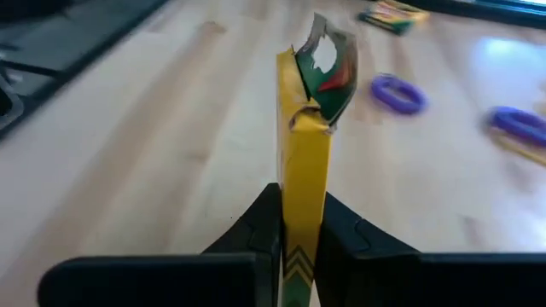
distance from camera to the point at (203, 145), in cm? 20.7 centimeters
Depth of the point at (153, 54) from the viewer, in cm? 28.5 centimeters
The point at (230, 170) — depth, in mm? 193 millimeters
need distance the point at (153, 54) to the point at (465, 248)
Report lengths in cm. 31.1 centimeters
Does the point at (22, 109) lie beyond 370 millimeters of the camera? no
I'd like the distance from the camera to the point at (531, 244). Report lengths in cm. 17.6 centimeters
